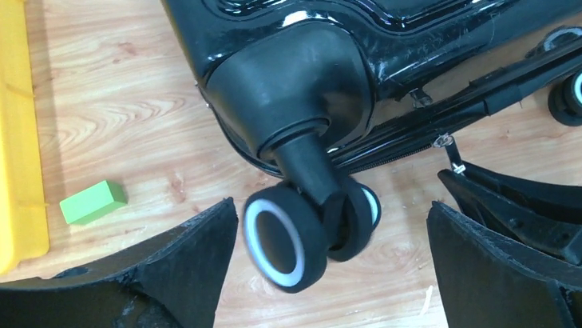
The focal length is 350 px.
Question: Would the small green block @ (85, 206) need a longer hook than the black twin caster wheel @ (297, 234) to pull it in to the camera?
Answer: yes

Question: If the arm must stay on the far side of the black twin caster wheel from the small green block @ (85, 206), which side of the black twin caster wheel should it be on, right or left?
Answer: right

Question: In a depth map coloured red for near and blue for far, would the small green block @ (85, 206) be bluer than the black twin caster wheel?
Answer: yes

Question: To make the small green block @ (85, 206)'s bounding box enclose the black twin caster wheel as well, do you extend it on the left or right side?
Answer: right

